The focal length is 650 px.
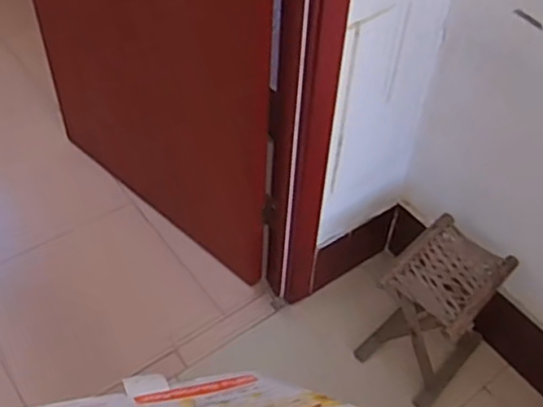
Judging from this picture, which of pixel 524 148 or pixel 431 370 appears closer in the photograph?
pixel 524 148

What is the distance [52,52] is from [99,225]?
518mm

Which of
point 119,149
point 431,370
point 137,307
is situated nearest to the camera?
point 431,370

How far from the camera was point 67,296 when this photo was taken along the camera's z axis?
1.758m

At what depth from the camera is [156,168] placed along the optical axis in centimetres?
188.5

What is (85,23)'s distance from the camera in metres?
1.707

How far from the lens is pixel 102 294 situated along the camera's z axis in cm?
175.4

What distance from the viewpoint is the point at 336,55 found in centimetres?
120.2

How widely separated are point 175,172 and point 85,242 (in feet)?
1.024

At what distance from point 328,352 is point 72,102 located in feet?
3.555

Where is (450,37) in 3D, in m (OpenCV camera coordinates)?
(0.395, -0.367, 1.390)

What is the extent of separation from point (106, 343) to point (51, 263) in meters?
0.296

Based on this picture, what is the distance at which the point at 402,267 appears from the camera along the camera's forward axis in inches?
57.45

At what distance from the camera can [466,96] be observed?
1.451 m

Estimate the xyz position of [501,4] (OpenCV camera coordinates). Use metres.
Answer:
(0.451, -0.392, 1.230)

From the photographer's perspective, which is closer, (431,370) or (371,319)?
(431,370)

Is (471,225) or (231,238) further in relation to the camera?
(231,238)

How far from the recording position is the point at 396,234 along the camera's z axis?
6.066 feet

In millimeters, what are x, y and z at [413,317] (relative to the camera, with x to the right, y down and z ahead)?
(335, 270, 1509)

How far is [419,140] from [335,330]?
548 mm

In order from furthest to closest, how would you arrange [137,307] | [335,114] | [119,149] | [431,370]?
[119,149], [137,307], [431,370], [335,114]

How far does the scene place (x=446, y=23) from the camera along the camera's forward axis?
4.527 feet

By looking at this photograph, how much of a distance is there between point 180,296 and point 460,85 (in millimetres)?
913
